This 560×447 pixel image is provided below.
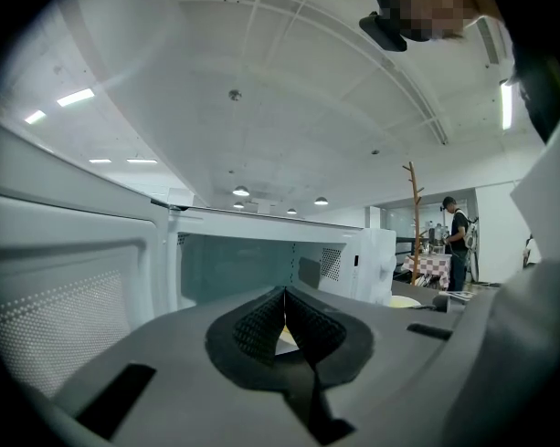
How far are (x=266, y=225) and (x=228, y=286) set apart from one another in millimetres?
319

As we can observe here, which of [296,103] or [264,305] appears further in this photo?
[296,103]

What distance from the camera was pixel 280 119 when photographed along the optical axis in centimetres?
265.3

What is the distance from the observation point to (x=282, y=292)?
0.328 feet

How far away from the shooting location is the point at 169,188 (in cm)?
411.3

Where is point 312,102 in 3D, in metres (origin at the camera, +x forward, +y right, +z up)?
(2.158, 0.641, 2.394)

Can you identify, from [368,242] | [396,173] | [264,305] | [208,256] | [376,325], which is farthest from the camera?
[396,173]

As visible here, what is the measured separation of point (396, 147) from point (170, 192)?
732.2 cm

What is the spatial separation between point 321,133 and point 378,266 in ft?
12.169

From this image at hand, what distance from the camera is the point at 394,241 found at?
263 mm

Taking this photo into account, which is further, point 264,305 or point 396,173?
point 396,173

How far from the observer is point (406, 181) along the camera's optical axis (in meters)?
2.991

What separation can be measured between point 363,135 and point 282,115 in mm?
2041

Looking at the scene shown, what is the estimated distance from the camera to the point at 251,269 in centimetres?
43.6

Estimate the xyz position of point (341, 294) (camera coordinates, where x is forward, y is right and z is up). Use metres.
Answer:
(0.243, 0.120, -0.141)

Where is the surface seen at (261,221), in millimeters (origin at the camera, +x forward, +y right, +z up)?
(187, -25, 3)

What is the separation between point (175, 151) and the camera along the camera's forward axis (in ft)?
7.157

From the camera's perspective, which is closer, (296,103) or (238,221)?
(238,221)

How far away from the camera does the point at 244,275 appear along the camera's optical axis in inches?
16.73

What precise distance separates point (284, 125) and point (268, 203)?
4.288 meters

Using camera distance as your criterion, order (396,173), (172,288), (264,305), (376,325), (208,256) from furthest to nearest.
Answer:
(396,173) → (208,256) → (172,288) → (264,305) → (376,325)

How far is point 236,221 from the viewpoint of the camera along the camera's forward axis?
17.4cm

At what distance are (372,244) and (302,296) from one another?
22.1 cm
